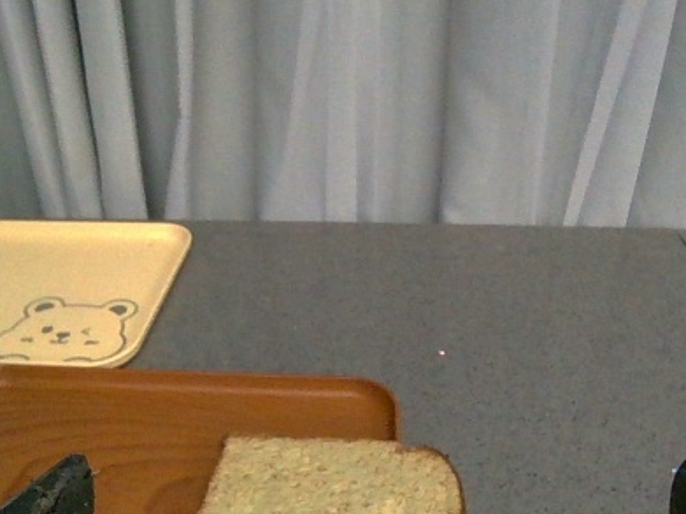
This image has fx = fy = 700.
> Say the depth of pixel column 213, row 51. Use centimeters. A rough figure will do.
About 66 cm.
> Say the depth of pixel column 116, row 78. Use centimeters. A rough figure will do.
About 66 cm.
> Say the depth of pixel column 564, row 428. Use centimeters. A rough figure will do.
About 46 cm.
> Say the depth of pixel column 260, row 416. Use centimeters. A rough figure will do.
About 46 cm.
> Say the depth of pixel column 444, row 335. Use centimeters. A rough figure will do.
About 55 cm.
> Say the depth of pixel column 32, row 220. Use centimeters. A rough figure will do.
About 72 cm.
> Compute the depth of pixel column 530, row 85 in camera coordinates. Use centimeters. A rough figure will do.
62 cm or so.
